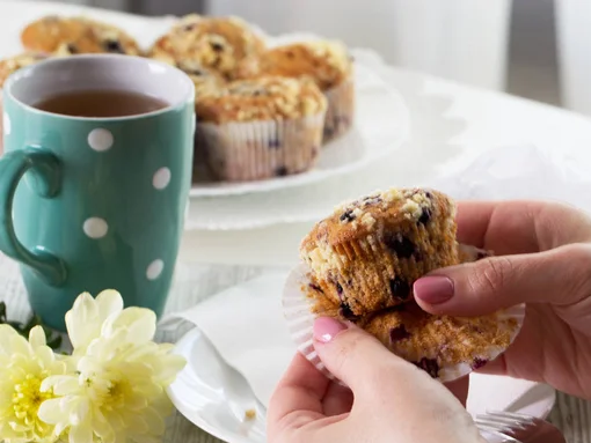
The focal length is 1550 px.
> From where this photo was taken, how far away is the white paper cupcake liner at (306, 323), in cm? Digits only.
61.3
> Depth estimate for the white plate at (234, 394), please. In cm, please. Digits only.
63.5
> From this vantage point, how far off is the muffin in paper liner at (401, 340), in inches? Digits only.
23.2
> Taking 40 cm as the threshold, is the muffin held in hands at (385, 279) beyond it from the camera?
Yes.
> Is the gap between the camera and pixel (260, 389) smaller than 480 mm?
No.
